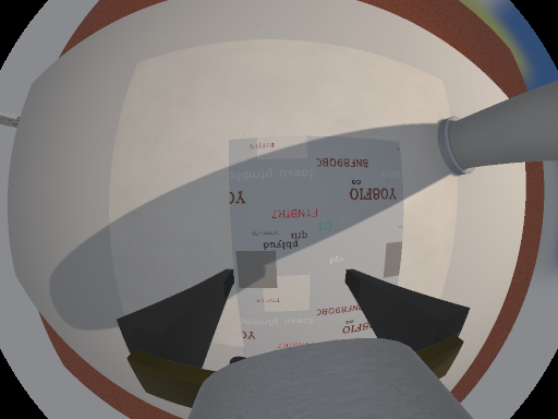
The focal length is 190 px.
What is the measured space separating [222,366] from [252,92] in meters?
0.390

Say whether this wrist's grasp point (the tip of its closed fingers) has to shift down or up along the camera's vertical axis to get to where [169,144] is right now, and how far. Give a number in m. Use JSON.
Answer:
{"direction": "up", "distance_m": 0.128}

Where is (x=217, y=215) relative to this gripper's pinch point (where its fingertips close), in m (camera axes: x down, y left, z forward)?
(-0.039, 0.078, 0.086)

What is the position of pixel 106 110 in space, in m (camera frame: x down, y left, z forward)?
(-0.170, 0.297, 0.207)

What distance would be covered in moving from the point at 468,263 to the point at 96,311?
2.312 ft

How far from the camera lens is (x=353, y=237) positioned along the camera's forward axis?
21.0 centimetres

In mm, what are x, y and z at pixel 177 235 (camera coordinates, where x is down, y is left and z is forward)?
(31, 125, 214)

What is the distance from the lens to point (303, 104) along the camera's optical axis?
0.669ft

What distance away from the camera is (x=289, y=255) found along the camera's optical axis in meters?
0.212

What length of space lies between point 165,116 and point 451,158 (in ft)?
1.295

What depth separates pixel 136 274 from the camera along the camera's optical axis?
8.57 inches

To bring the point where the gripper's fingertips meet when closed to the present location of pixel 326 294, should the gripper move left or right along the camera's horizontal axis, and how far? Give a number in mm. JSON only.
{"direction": "right", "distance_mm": 49}

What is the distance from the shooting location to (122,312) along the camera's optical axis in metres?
0.224

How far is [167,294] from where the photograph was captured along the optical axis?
0.218m

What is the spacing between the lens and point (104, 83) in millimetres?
204

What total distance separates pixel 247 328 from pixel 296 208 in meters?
0.168

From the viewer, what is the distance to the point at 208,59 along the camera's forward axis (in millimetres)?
201

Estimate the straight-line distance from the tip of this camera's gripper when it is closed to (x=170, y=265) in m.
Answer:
0.175

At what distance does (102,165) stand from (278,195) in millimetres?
284

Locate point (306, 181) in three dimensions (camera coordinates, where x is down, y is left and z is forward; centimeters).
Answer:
(-3.0, -3.0, 20.8)

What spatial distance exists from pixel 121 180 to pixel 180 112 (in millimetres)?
129

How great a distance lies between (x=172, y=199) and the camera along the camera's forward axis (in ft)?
0.694
